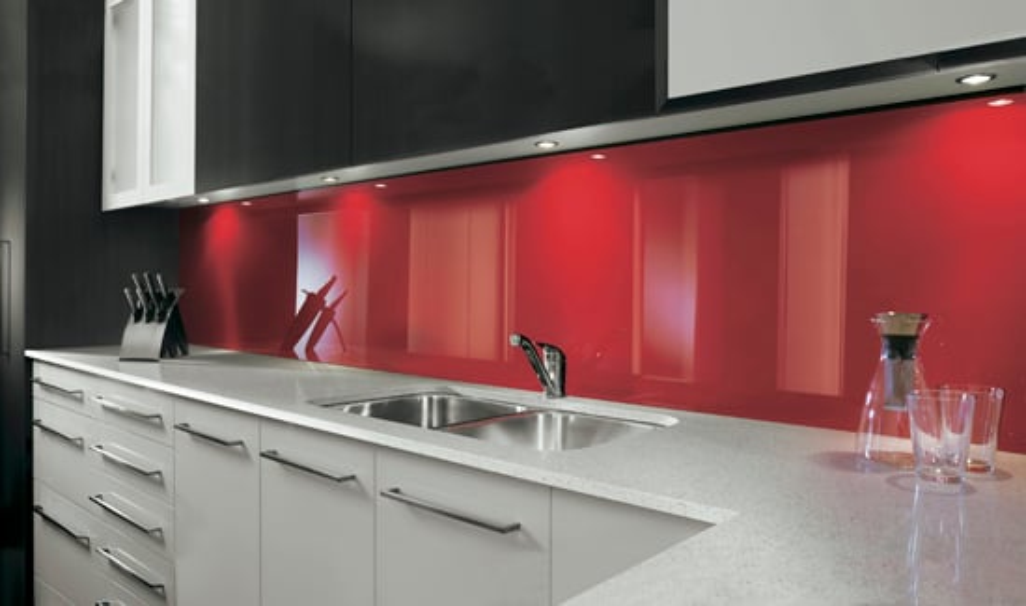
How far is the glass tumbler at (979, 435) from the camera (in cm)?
127.5
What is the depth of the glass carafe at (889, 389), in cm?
138.1
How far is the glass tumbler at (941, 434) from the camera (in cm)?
121.9
